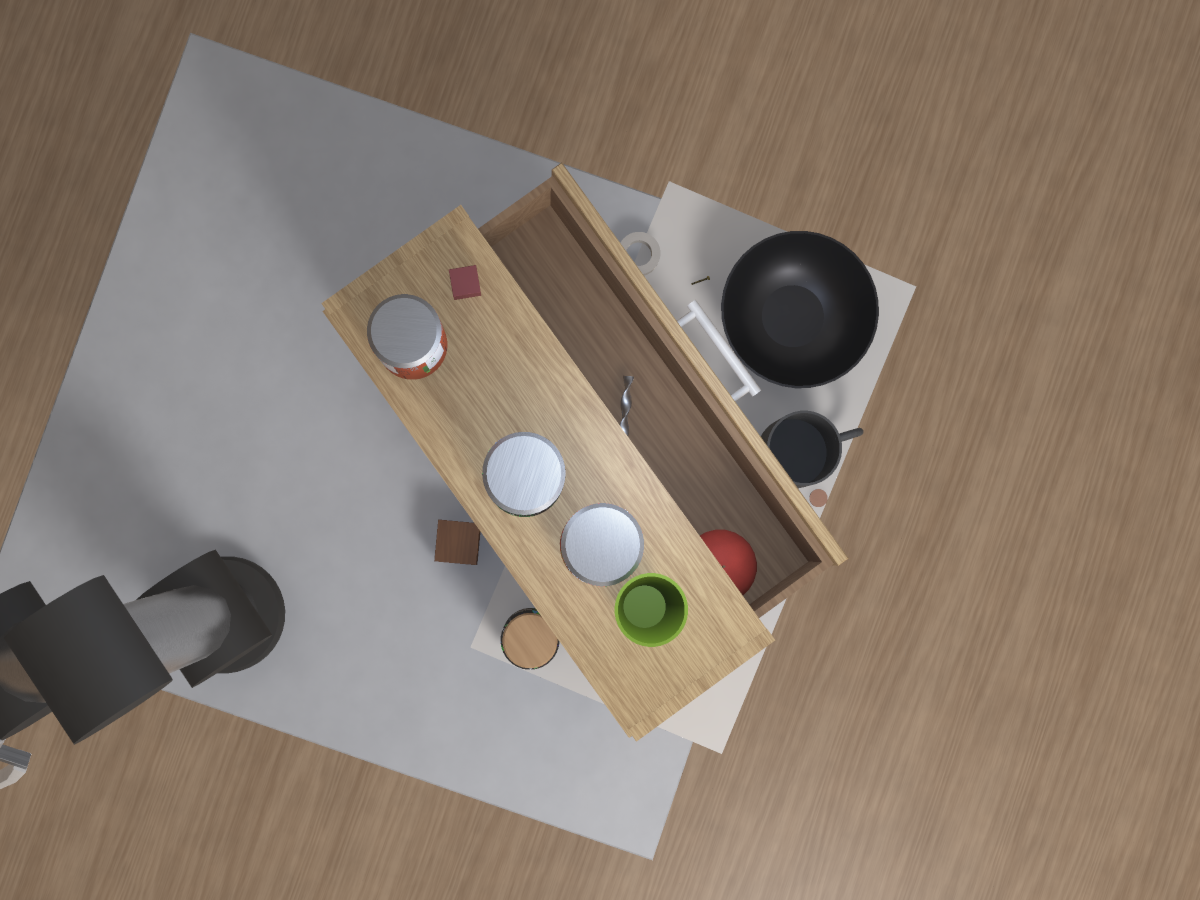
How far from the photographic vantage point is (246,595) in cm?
234.6

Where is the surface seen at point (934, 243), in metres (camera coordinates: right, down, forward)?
(0.575, -0.355, 3.393)

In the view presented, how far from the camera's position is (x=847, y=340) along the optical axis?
243.6 centimetres

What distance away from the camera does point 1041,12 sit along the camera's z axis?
134.66 inches

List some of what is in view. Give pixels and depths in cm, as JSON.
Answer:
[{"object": "bowl", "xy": [800, 309], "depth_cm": 245.7}, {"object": "coin", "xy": [818, 498], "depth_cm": 244.7}]

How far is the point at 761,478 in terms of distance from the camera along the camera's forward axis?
190.8 cm

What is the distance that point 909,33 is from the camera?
11.191 feet

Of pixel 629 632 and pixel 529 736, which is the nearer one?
pixel 629 632

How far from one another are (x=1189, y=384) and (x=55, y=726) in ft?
6.60

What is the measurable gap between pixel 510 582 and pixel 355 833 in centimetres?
104.4

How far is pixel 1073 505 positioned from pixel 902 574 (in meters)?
0.32

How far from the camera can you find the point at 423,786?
3.32 metres

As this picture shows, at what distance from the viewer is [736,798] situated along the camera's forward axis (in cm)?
333.2

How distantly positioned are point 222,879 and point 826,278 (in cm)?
155.5

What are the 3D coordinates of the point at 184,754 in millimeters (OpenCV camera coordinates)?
(-697, 510, 3307)

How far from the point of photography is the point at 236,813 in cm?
330.4

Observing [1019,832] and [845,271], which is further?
[1019,832]

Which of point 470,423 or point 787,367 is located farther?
point 787,367
